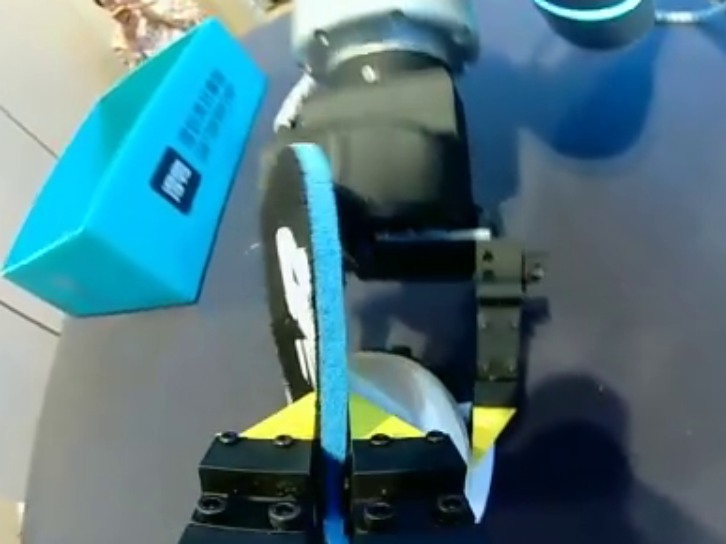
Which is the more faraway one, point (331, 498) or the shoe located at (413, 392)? The shoe located at (413, 392).
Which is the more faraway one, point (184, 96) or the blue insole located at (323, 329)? Point (184, 96).
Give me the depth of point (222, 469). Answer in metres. Roughly 0.076 m.
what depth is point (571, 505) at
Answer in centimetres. Roughly 16.8 cm.
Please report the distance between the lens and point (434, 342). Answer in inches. Roughly 10.0 in.
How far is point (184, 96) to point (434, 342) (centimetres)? Roughly 36.5 cm.
